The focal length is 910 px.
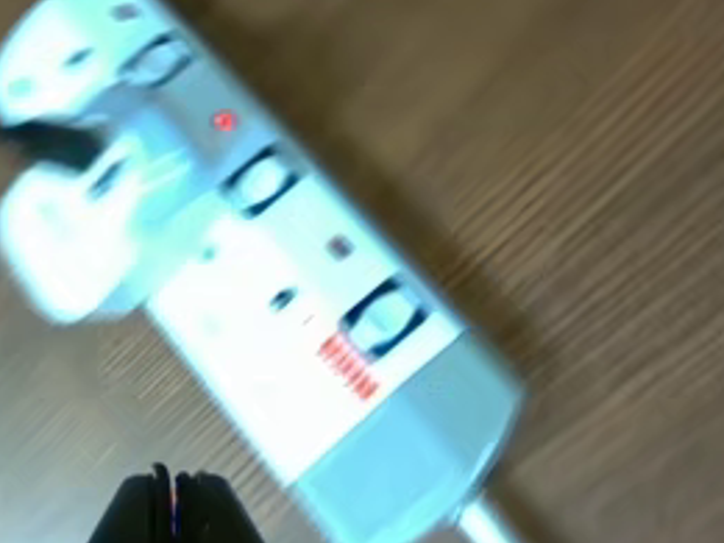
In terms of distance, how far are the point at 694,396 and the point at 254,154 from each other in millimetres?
133

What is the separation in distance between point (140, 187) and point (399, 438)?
0.097m

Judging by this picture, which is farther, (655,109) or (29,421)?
(29,421)

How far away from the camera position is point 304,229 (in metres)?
0.265

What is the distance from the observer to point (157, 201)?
24.3 cm

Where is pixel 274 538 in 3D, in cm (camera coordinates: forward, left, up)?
(29.1, 2.9, -8.3)

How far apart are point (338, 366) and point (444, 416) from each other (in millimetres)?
30

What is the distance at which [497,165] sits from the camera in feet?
0.883

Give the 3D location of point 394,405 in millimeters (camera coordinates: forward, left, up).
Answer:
(253, -7, -35)

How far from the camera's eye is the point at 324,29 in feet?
0.933

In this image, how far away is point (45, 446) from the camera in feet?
1.043

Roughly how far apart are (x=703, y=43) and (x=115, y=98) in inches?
6.24

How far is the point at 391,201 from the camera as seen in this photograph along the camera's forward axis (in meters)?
0.278

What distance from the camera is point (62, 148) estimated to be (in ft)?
0.795

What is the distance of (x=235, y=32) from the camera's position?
0.966ft

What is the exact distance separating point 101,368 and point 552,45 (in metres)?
0.180

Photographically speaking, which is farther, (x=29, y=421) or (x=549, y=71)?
(x=29, y=421)

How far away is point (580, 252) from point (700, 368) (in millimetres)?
41

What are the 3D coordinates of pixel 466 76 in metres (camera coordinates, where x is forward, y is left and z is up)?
(0.271, -0.029, 0.057)

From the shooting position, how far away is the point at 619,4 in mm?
258
